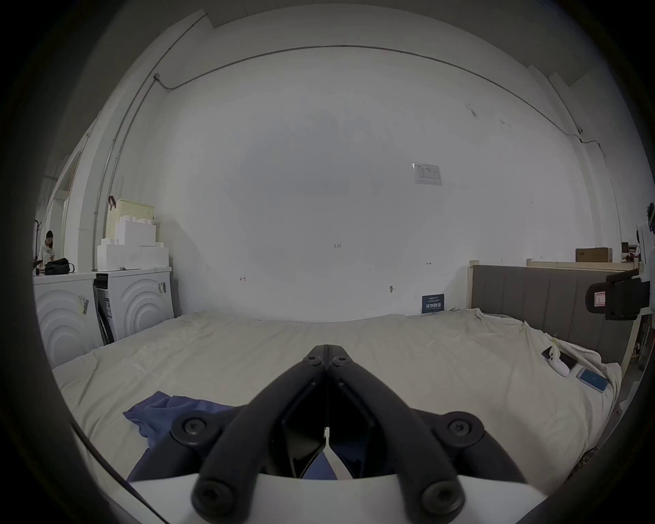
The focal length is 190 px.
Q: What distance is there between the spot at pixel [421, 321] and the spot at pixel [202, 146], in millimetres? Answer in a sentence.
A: The vector from the spot at pixel [421, 321] to the spot at pixel [202, 146] has a length of 2100 millimetres.
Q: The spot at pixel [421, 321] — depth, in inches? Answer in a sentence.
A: The spot at pixel [421, 321] lies at roughly 38.9 inches from the camera.
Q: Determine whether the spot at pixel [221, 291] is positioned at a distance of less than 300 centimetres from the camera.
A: yes
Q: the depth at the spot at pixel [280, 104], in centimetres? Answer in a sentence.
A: Looking through the camera, the spot at pixel [280, 104] is about 119.9 centimetres away.
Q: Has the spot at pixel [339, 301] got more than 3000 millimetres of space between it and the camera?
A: no
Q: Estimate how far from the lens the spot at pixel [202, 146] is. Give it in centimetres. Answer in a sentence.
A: The range from the camera to the spot at pixel [202, 146] is 122.6 centimetres.
